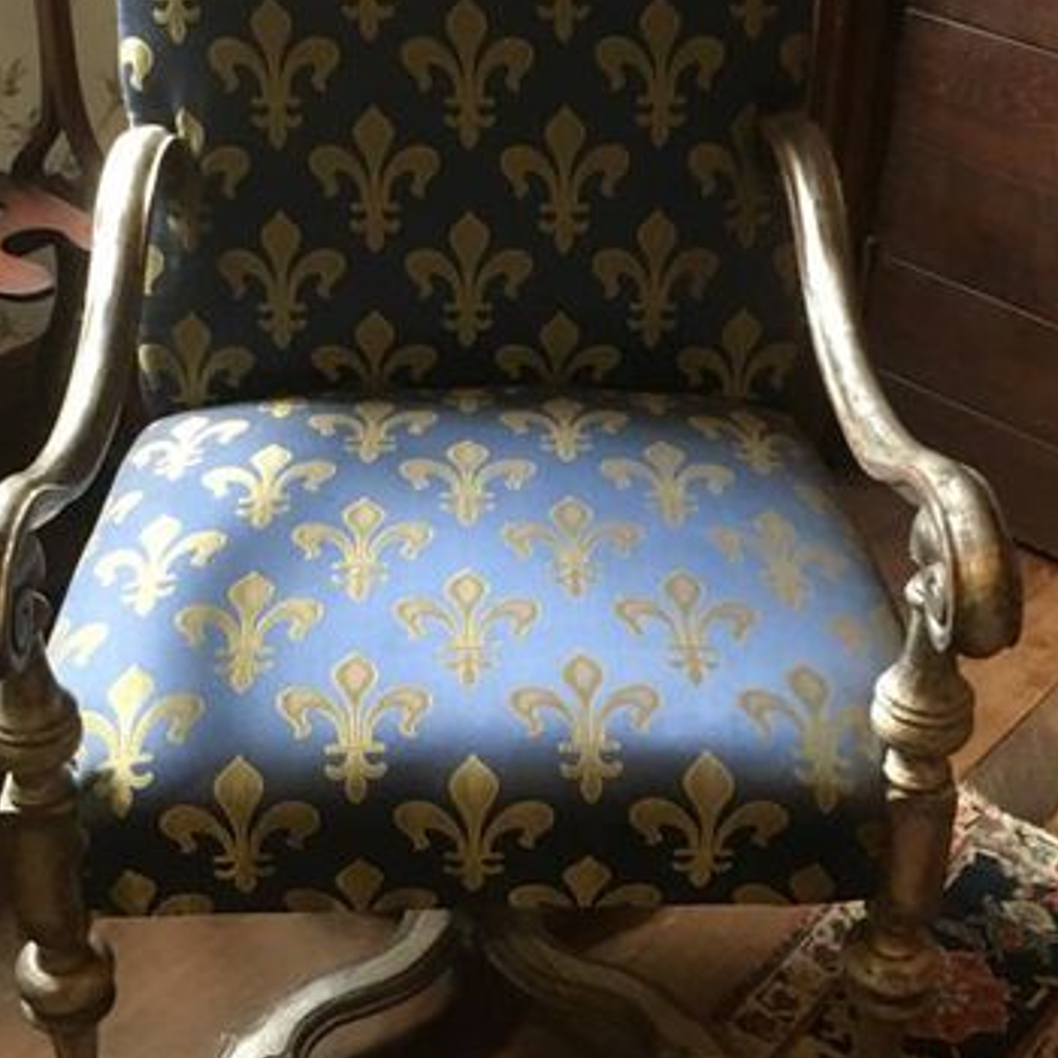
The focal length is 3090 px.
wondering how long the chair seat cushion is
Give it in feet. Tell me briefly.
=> The span of the chair seat cushion along its longest direction is 1.9ft.
